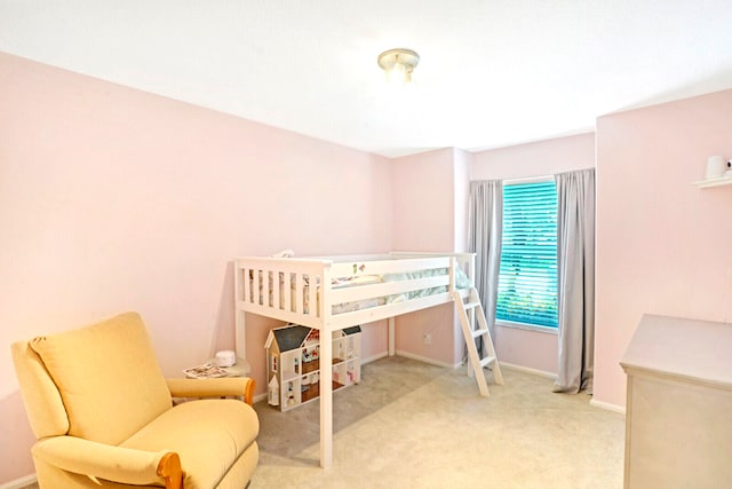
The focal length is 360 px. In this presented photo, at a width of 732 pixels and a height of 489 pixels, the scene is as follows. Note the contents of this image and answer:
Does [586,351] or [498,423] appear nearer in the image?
[498,423]

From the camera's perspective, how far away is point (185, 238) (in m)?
2.52

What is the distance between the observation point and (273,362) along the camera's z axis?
9.25ft

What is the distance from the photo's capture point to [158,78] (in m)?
2.15

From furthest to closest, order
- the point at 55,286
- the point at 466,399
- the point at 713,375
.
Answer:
the point at 466,399
the point at 55,286
the point at 713,375

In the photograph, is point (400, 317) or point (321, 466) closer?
point (321, 466)

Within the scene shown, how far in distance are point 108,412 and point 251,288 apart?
1187 mm

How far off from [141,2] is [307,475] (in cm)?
243

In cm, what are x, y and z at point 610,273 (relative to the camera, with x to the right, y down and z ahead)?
(189, 22, 276)

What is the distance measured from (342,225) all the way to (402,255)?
781mm

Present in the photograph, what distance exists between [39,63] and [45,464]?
200 centimetres

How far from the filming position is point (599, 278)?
9.21ft

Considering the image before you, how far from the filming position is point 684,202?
2.44 metres

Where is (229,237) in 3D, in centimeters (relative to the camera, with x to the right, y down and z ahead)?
(-105, -5, 275)

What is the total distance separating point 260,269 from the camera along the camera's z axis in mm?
2561

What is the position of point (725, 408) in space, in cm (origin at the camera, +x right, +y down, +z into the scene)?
(117, 53, 116)

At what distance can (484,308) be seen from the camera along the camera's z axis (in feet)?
12.4

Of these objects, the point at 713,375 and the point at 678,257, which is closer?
the point at 713,375

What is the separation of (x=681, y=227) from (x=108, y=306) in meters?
3.79

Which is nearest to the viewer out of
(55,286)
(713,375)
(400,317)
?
(713,375)

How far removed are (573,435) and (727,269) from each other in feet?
4.82

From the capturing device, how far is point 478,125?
9.88 ft

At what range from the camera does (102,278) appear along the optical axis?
2.17 m
